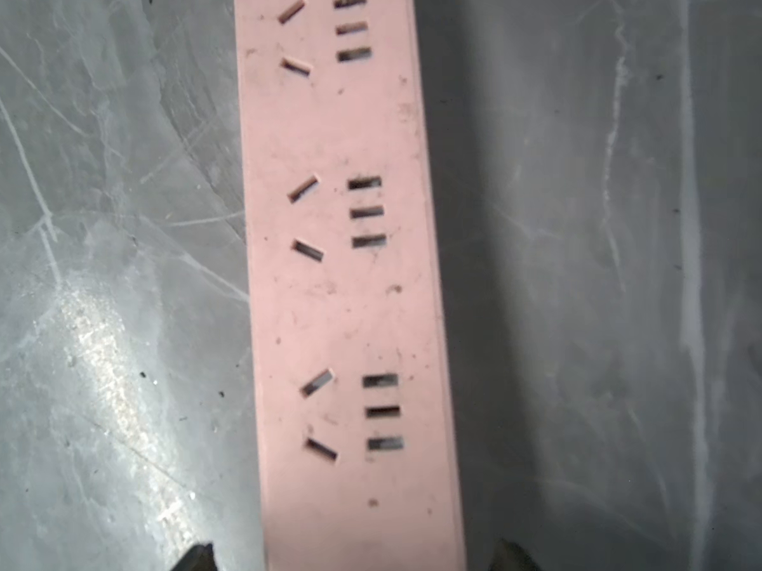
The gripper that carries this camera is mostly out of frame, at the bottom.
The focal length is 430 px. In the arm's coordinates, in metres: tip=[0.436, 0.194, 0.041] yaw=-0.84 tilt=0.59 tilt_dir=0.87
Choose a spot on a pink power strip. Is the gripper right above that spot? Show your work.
Pink power strip: at (350, 285)
Going straight down, the gripper lands at: (342, 568)
Offset right in the picture ≈ 0.002 m
Offset up in the picture ≈ 0.057 m
Picture right, in the arm's axes = (cos(yaw), sin(yaw)) = (cos(-0.84), sin(-0.84)) = (0.667, -0.745)
Picture up, in the arm's axes = (-sin(yaw), cos(yaw)) = (0.745, 0.667)
Move = offset right × picture right + offset up × picture up = 0.002 × (0.667, -0.745) + 0.057 × (0.745, 0.667) = (0.044, 0.037) m
New position = tip + move = (0.436, 0.194) + (0.044, 0.037) = (0.480, 0.231) m
Length of the move = √(0.044² + 0.037²) = 0.057 m
Lined up (within 0.02 m)? 0.057 ≥ 0.02, so no
